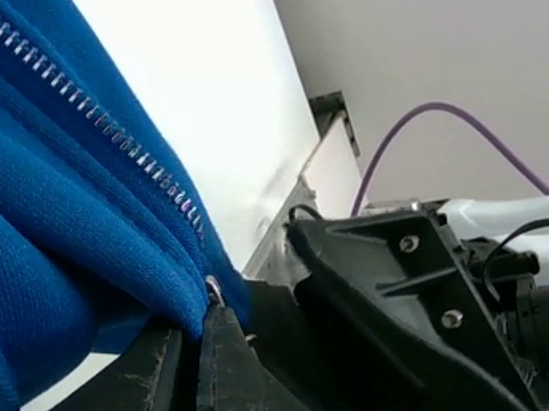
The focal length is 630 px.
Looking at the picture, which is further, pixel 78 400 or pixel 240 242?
pixel 240 242

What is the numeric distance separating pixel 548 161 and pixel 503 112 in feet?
0.29

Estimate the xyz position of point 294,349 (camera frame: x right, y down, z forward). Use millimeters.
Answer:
(6, 46, 198)

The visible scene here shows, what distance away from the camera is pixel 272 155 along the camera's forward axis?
65.6cm

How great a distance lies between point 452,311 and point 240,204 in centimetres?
37.2

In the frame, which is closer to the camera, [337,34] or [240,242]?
[240,242]

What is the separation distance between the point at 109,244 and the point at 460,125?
2.550 feet

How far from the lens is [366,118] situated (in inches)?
34.04

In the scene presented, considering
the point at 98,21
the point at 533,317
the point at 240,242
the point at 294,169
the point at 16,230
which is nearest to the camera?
the point at 16,230

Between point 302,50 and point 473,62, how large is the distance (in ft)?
0.70

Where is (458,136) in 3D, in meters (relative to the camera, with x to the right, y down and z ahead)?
(0.241, -0.090, 0.847)

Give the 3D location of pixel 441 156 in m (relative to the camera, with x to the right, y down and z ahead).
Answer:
(0.223, -0.065, 0.867)

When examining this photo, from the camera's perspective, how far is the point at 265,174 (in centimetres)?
63.3

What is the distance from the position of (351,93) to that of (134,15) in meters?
0.43

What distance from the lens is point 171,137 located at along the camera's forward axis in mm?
485

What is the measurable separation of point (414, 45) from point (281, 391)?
2.511 feet

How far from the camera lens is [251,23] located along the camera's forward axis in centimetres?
67.5

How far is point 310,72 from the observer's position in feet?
2.80

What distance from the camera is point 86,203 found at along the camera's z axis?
122 mm

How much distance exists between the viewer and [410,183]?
0.90m

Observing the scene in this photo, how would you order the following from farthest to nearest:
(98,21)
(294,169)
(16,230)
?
(294,169), (98,21), (16,230)

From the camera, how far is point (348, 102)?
0.86 metres

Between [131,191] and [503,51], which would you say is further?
[503,51]
